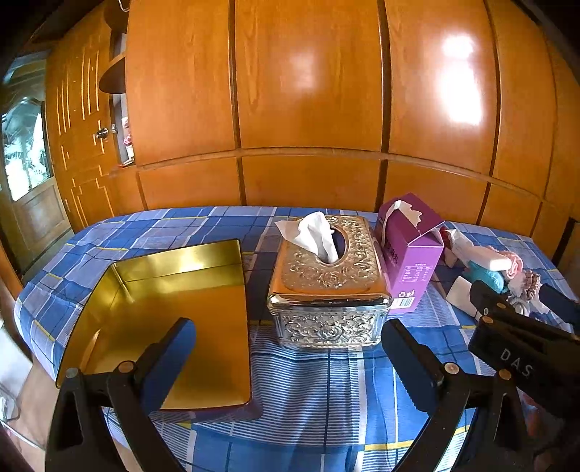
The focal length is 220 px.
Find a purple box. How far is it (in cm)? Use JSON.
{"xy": [411, 251], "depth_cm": 22.2}
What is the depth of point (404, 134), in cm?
45.0
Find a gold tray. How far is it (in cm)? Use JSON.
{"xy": [140, 295], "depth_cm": 33.2}
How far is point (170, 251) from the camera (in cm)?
35.3
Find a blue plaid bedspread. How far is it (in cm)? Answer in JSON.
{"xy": [341, 410], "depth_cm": 17.9}
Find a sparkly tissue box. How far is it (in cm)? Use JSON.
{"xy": [319, 304], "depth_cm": 19.1}
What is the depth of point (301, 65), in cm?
38.7
